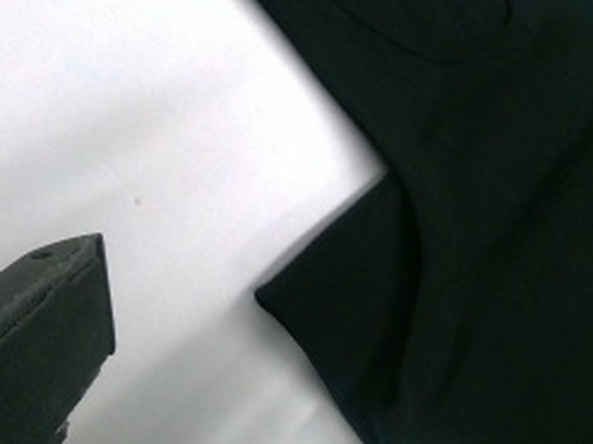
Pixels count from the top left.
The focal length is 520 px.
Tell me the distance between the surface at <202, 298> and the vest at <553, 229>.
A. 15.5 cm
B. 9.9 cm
A
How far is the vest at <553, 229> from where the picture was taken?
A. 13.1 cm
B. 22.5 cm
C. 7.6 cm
B
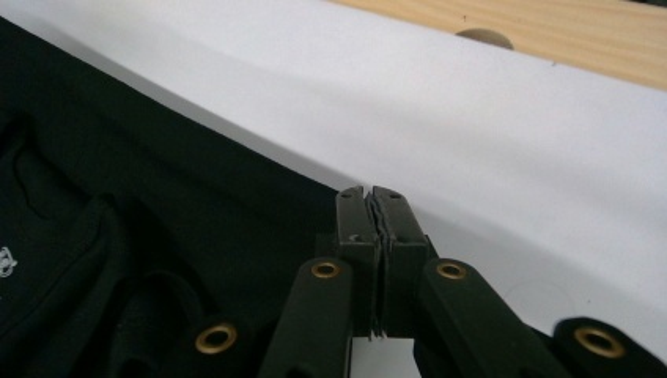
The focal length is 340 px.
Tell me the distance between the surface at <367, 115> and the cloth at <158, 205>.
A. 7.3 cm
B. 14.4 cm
B
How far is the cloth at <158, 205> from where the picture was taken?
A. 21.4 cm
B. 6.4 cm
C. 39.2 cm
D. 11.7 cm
A
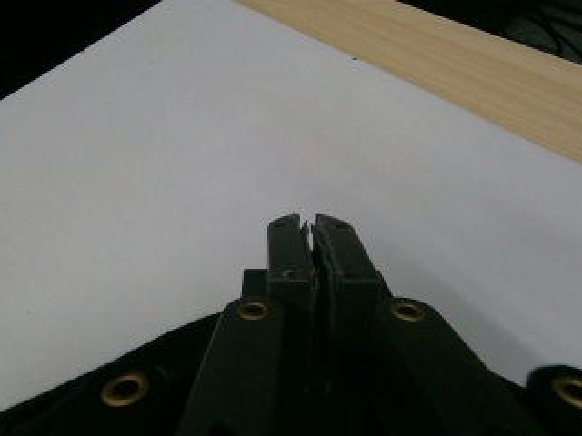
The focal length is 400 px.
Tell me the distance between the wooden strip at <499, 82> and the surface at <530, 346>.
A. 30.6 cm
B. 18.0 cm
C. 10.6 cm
B
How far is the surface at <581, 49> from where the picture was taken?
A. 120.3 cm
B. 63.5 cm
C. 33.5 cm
A
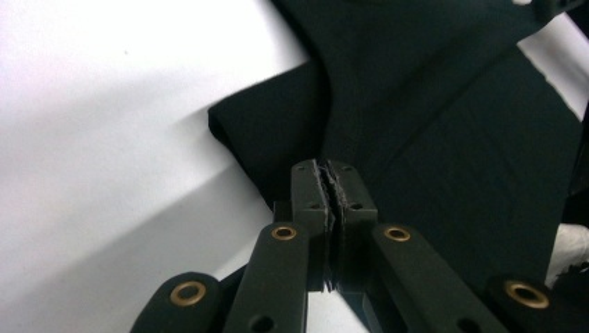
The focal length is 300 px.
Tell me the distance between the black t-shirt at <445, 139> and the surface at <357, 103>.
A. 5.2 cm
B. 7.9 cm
B
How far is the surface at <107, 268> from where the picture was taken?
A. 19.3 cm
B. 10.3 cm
B
